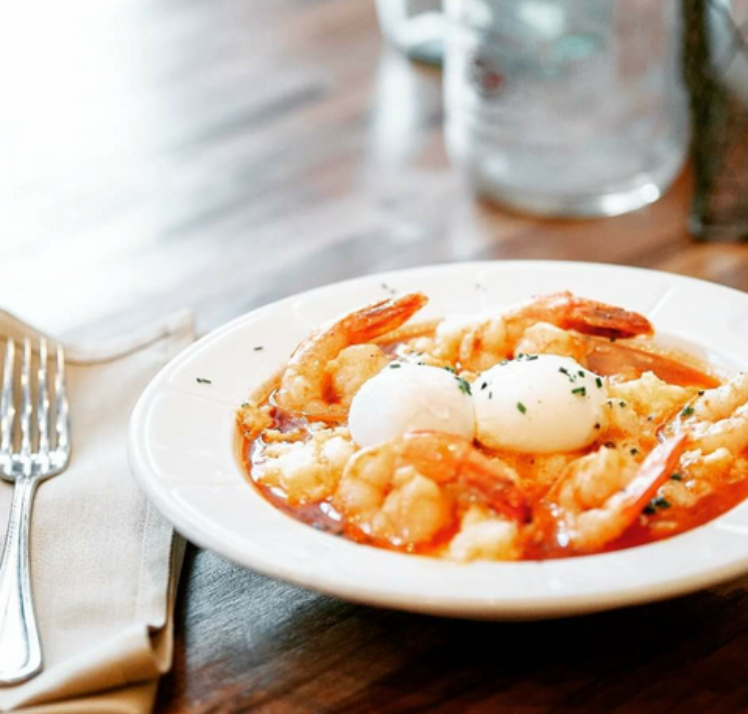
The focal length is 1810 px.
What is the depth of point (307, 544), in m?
0.550
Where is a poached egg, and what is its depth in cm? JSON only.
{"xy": [410, 404], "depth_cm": 60.0}
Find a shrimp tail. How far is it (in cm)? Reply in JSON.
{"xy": [608, 513], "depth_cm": 55.4}
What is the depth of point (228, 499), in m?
0.575
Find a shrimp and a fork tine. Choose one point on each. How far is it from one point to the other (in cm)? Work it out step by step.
Shrimp: pixel (529, 315), depth: about 66.7 cm
Fork tine: pixel (25, 402), depth: about 70.0 cm
Difference in the image plane: about 19.5 cm
Depth difference = 70.0 - 66.7 = 3.3 cm
Distance = sqrt(difference in the image plane^2 + depth difference^2) = sqrt(19.5^2 + 3.3^2) = 19.8 cm
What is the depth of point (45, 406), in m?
0.702
